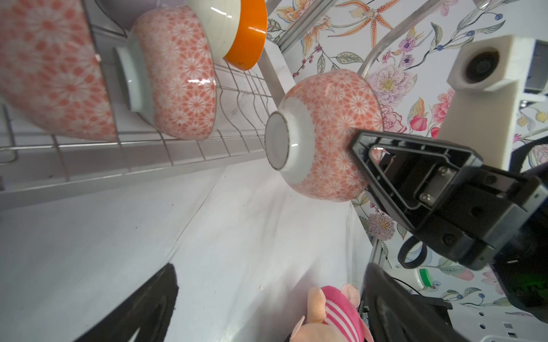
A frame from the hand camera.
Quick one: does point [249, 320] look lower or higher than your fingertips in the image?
Point [249, 320] is lower in the image.

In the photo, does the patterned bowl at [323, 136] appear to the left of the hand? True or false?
false

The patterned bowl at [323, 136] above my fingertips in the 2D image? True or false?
True.

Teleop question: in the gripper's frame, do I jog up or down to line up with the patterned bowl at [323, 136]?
It's up.

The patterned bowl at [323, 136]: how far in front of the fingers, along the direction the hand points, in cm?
The patterned bowl at [323, 136]: 7.2 cm.

